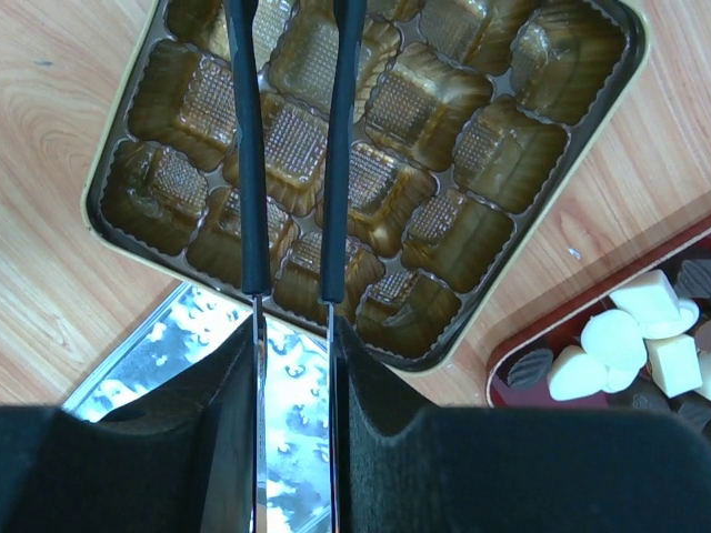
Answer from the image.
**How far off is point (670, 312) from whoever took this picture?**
Approximately 0.276 meters

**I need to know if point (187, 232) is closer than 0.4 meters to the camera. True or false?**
True

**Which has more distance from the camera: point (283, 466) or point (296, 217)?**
Point (283, 466)

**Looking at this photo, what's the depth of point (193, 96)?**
Approximately 0.222 meters

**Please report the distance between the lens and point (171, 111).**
Approximately 0.217 meters

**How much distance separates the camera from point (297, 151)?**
Approximately 0.241 meters

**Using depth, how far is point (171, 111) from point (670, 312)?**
Approximately 0.283 meters

